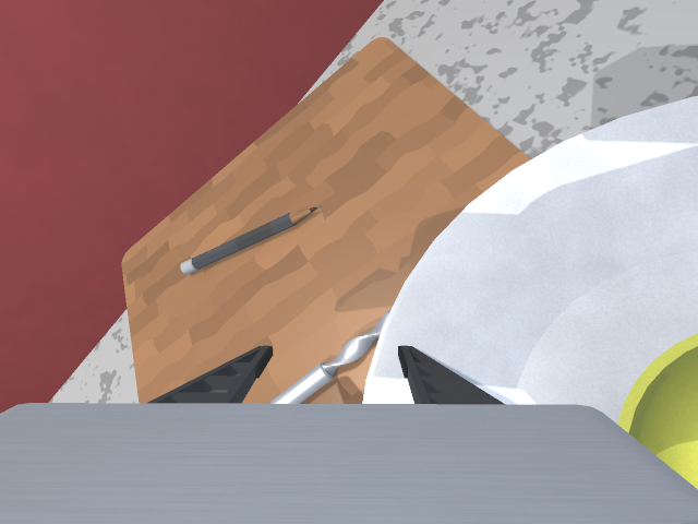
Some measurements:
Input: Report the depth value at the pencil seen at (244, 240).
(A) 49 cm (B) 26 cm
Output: B
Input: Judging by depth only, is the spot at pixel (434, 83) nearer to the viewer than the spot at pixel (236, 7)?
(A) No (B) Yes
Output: B
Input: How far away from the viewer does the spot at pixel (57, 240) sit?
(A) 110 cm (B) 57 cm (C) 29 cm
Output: B
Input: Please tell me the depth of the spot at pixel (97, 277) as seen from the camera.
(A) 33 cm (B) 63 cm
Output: B
